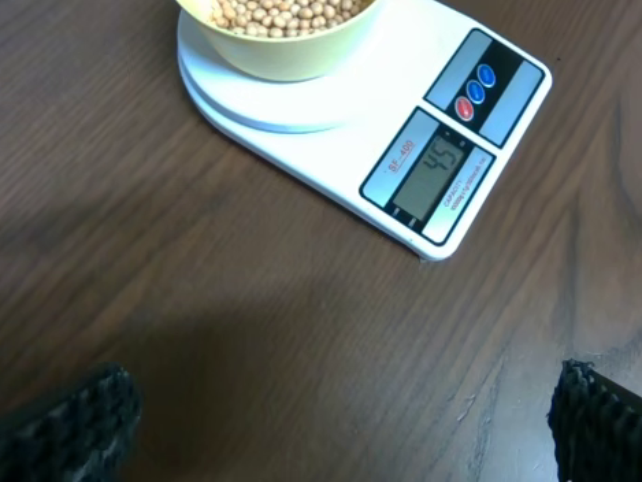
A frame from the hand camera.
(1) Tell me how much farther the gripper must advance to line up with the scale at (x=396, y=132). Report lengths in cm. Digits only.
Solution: 18.4
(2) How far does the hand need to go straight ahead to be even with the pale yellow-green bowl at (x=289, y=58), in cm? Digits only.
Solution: 16.0
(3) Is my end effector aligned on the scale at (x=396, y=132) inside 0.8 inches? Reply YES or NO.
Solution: NO
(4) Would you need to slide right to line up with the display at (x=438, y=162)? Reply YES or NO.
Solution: YES
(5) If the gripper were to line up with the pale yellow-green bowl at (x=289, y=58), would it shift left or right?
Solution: left
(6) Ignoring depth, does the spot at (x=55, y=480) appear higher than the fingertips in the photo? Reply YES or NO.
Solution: NO
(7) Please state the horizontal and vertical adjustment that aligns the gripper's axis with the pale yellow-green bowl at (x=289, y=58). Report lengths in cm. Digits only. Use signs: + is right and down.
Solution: (-2.8, -5.5)
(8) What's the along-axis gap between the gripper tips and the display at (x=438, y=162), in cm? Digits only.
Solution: 17.5
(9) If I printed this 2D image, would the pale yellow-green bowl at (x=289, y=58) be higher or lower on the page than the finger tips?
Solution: higher
